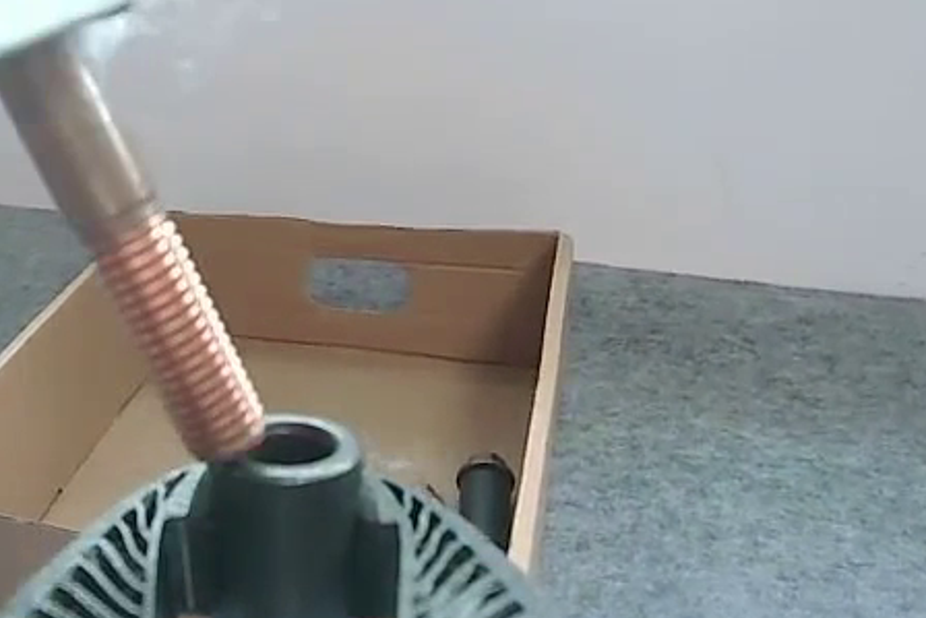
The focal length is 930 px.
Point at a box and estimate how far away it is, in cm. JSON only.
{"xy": [418, 337], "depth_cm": 40.0}
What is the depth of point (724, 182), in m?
0.42
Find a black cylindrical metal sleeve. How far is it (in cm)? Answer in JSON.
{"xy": [286, 499], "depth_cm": 10.3}
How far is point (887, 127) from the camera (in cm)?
38.8
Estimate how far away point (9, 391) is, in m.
0.30
